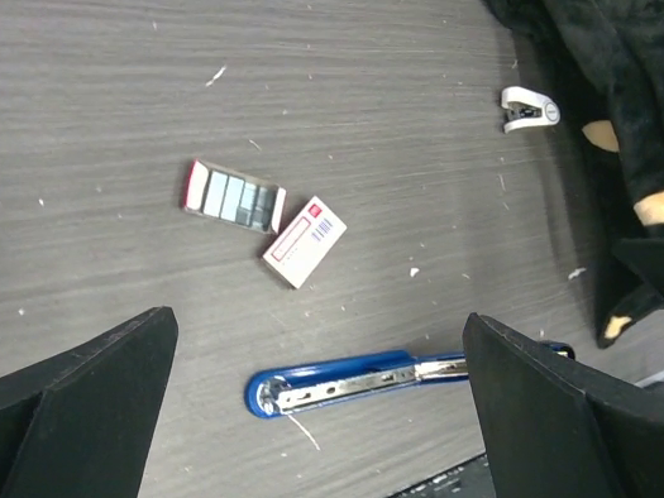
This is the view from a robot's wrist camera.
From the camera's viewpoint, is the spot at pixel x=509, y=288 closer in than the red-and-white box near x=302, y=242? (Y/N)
N
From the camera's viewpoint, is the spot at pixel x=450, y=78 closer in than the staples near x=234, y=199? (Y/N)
N
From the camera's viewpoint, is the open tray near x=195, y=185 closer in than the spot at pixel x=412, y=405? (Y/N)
Y
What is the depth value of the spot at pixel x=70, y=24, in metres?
approximately 0.343 metres
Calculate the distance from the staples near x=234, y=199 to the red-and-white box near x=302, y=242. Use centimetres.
approximately 6.3 centimetres
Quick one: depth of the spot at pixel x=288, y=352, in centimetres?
approximately 39.9 centimetres
